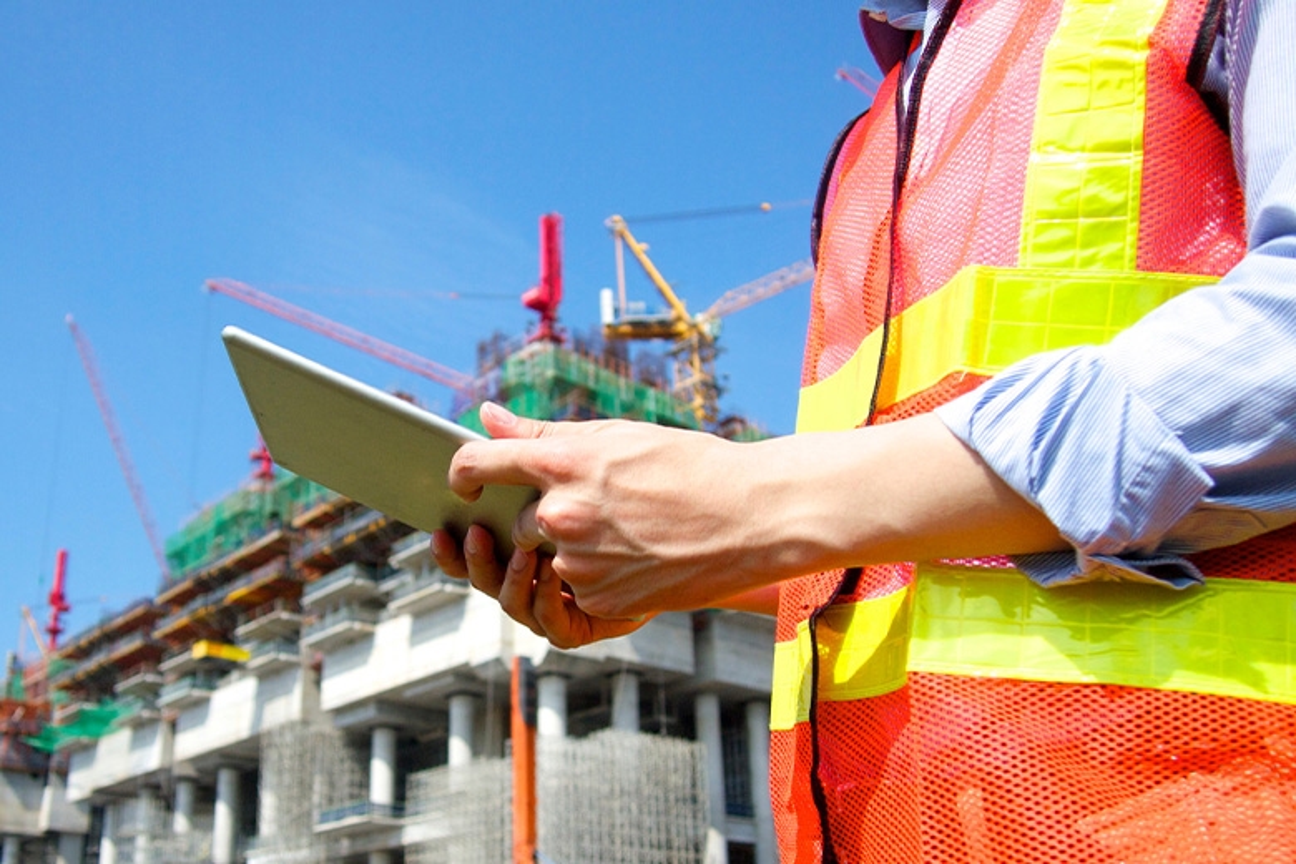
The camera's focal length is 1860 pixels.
closer: point column 1114, row 549 or the white tablet:
point column 1114, row 549
point-to-point distance the white tablet at column 364, row 441–point column 1007, row 652:
371 millimetres
foreground pick, point column 1007, row 652 vs point column 906, row 208:
point column 1007, row 652
distance from camera to point column 1271, row 668:
797 millimetres
real distance point column 906, row 208 to point column 1271, row 668:
333 millimetres
